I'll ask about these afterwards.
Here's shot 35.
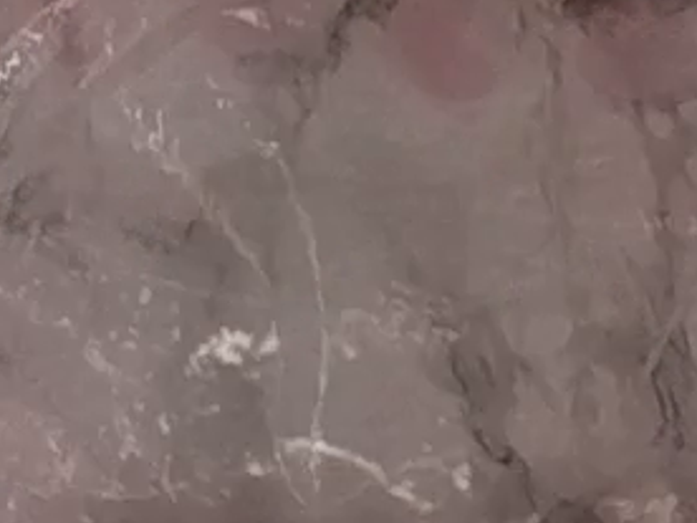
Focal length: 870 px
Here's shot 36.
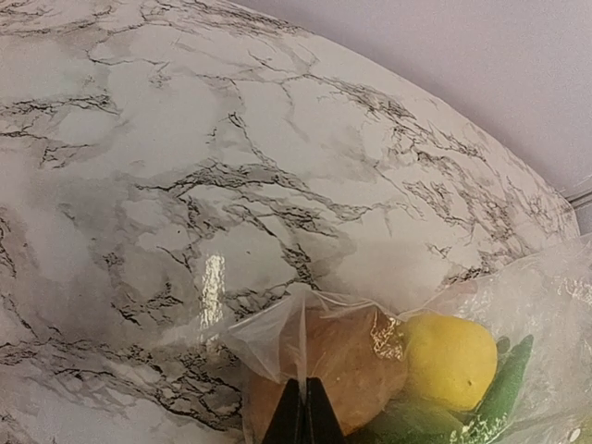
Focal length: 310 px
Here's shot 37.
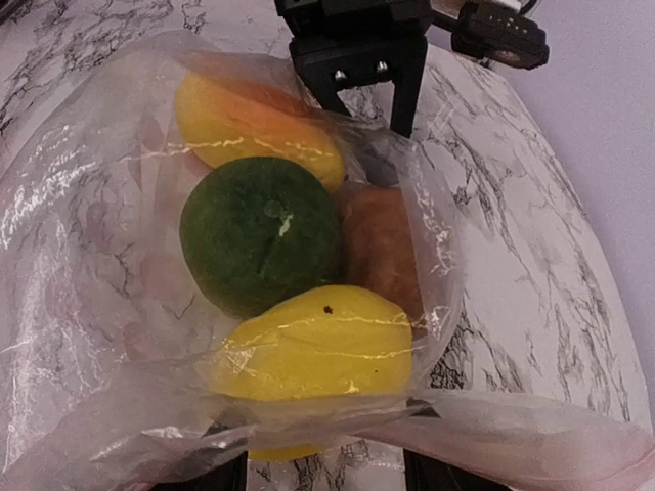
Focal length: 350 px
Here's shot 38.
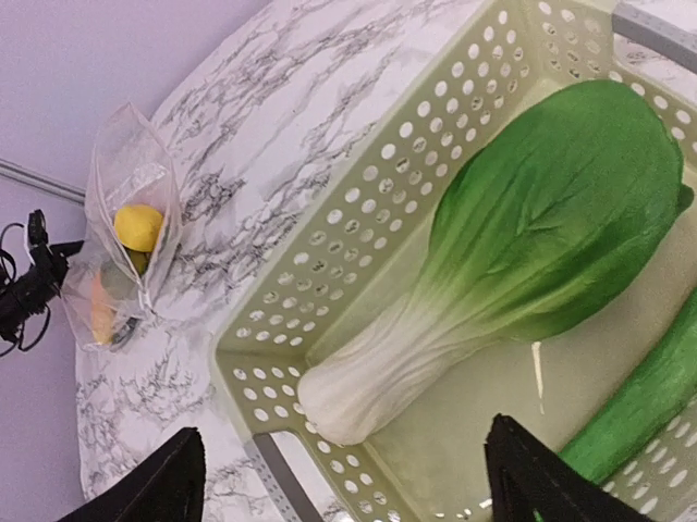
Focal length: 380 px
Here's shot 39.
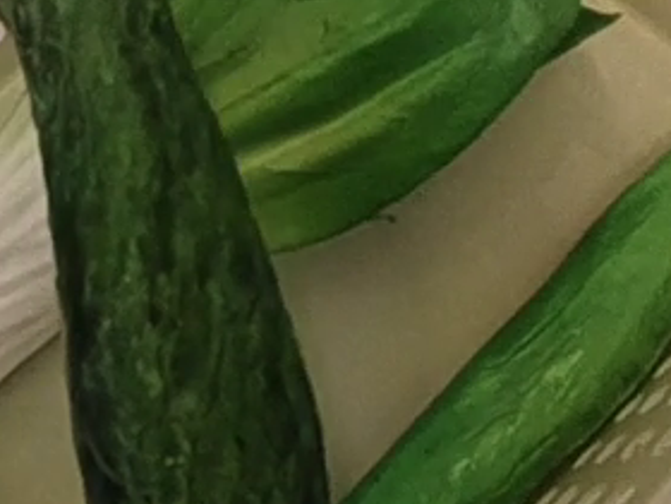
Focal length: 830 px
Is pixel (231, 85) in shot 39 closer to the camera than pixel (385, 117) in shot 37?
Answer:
Yes
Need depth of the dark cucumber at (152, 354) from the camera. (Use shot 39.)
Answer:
2.9 inches
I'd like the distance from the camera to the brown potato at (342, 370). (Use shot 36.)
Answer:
5.1 inches
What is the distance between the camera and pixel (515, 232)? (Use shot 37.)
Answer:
11.0 inches
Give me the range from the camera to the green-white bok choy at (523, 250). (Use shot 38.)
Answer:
5.6 inches
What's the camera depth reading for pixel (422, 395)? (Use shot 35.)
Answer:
5.7 inches
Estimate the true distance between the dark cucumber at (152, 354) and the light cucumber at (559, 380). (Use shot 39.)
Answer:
4.9 inches
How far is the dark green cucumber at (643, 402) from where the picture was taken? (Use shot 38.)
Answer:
4.9 inches
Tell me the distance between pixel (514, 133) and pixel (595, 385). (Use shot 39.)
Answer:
3.1 inches
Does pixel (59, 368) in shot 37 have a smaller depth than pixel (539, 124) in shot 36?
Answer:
Yes
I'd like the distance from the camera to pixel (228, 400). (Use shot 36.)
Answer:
5.5 inches
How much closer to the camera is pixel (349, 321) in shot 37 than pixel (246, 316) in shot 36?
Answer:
2.0 inches
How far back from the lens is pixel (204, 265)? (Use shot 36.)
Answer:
6.2 inches
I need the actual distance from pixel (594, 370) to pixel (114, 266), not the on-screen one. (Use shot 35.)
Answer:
3.4 inches
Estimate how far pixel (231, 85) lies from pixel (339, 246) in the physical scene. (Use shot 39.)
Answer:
2.5 inches
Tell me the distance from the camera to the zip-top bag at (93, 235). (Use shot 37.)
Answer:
6.3 inches
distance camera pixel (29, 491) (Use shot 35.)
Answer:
5.3 inches
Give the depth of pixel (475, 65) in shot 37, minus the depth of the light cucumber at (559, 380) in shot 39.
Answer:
11.3 inches
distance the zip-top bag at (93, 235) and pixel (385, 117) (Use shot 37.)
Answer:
9.8 inches
